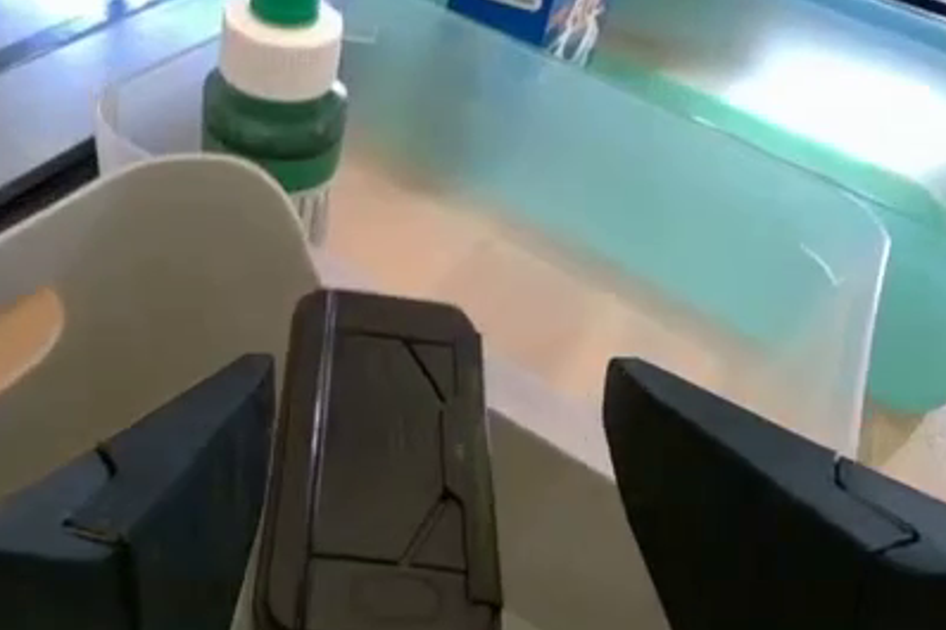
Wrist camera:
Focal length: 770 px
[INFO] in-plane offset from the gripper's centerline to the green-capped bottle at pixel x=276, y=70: Left: 0.03 m / up: 0.04 m
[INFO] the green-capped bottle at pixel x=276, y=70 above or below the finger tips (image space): Above
